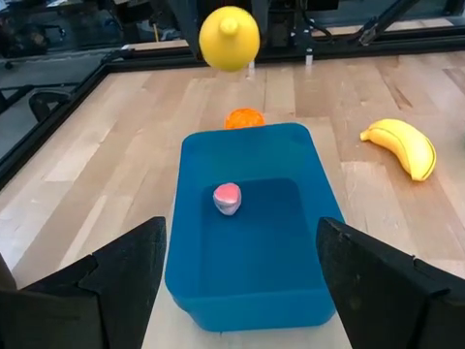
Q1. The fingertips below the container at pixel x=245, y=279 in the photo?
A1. No.

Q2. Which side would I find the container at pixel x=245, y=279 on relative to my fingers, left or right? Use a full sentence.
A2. To bring the tool in line with the container at pixel x=245, y=279, nudge it right.

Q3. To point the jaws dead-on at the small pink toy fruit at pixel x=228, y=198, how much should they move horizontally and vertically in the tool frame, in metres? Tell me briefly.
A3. Go 0.002 metres right and 0.069 metres down.

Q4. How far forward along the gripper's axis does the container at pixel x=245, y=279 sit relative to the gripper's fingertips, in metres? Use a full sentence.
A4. In the gripper's forward direction, the gap from the tips to the container at pixel x=245, y=279 measures 0.125 metres.

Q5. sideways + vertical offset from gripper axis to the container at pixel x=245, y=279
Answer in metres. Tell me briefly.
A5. Move the gripper 0.015 metres right and 0.117 metres down.

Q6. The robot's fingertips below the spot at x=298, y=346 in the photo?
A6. No.

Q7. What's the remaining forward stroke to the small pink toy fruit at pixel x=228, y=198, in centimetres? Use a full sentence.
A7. The gripper's remaining advance to be level with the small pink toy fruit at pixel x=228, y=198 is 18.8 centimetres.

